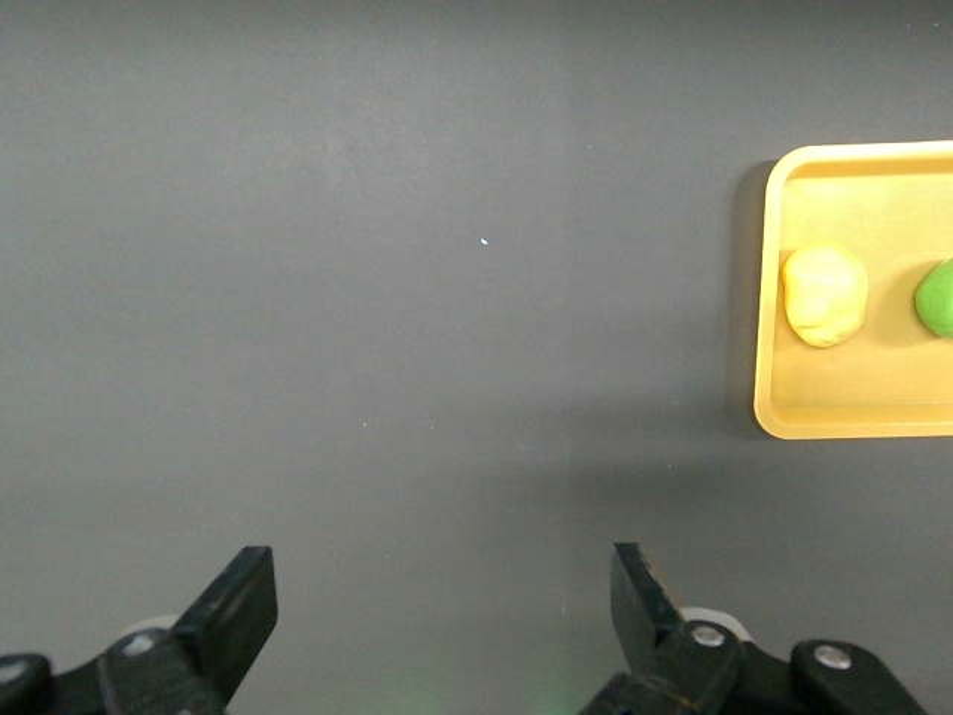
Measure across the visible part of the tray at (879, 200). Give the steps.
True span: about 26.4 cm
Edges: (853, 145), (853, 437)
Apparent span = 437 - 145 = 292 px
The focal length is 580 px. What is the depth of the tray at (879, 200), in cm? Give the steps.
Depth = focal length * true span / apparent span = 580 * 26.4 / 292 = 52.4 cm
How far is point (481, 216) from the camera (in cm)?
53.9
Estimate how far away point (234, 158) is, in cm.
53.5
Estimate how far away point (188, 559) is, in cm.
61.5
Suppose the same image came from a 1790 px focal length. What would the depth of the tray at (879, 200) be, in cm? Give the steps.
Depth = focal length * true span / apparent span = 1790 * 26.4 / 292 = 161.8 cm
